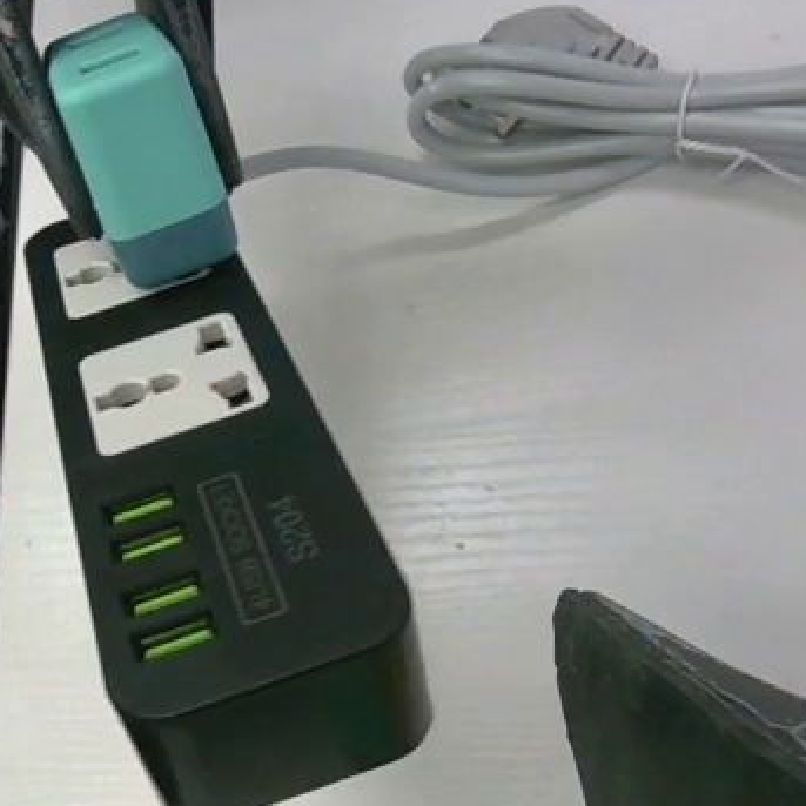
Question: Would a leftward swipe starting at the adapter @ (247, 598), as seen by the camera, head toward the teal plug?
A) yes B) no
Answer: A)

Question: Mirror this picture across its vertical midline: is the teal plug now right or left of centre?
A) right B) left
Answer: A)

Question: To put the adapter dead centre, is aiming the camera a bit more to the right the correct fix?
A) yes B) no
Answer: B)

